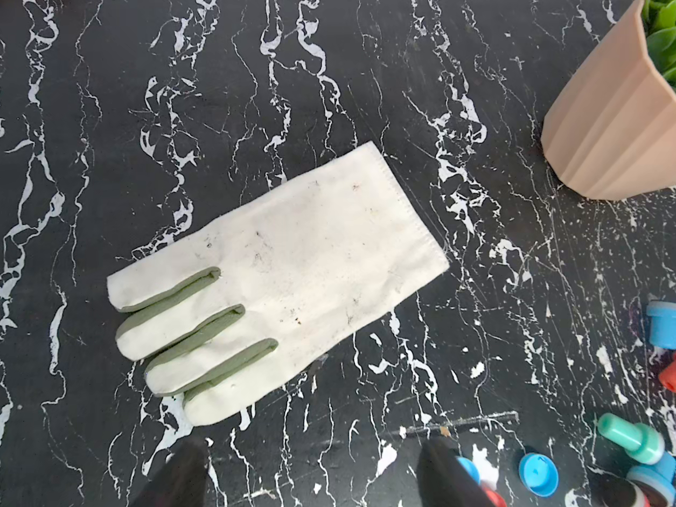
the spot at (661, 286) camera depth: 34.6 cm
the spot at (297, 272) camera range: 29.2 cm
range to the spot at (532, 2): 42.0 cm
